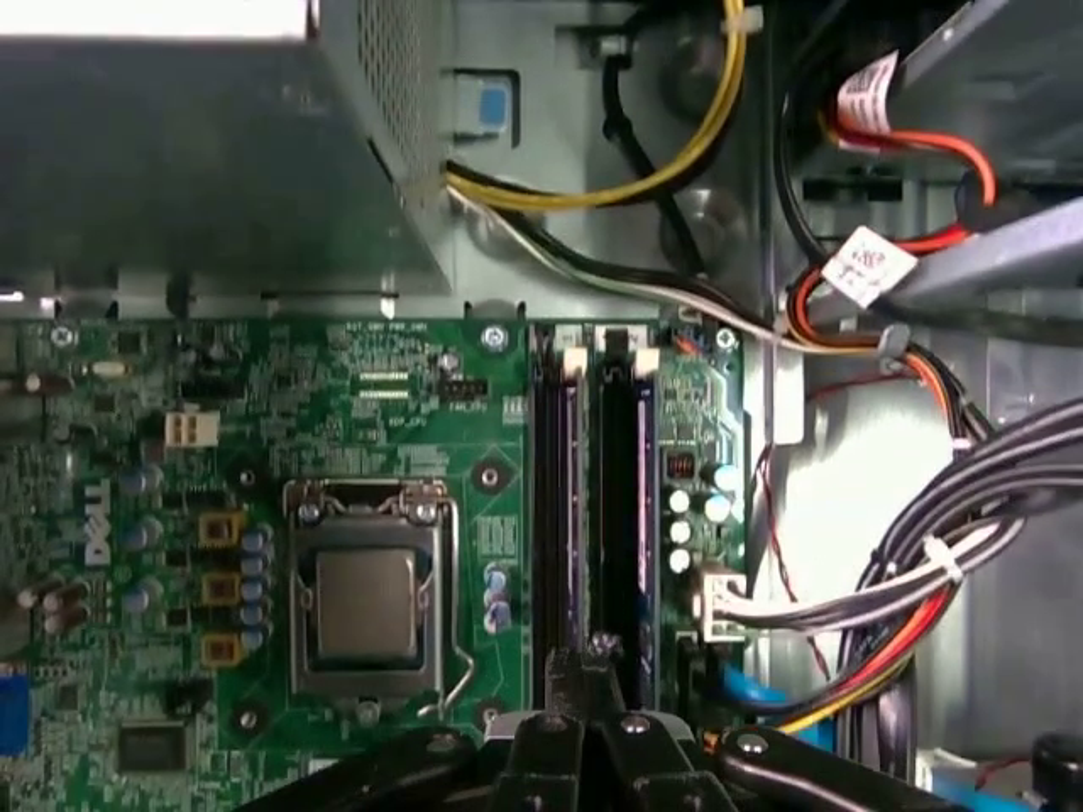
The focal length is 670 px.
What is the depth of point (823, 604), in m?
0.169
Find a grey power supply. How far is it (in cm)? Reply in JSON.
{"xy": [186, 151], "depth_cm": 9.9}
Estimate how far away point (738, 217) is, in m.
0.224
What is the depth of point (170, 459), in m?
0.207
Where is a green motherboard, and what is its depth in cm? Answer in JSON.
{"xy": [425, 459], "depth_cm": 21.0}
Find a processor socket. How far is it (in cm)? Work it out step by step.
Pixel: (364, 601)
Edges: (365, 548), (365, 663)
Size in the image = 663 - 548 = 115 px
Physical size ≈ 3.5 cm
Distance = focal length · physical size / size in the image = 670 · 3.5 / 115 = 20.4 cm
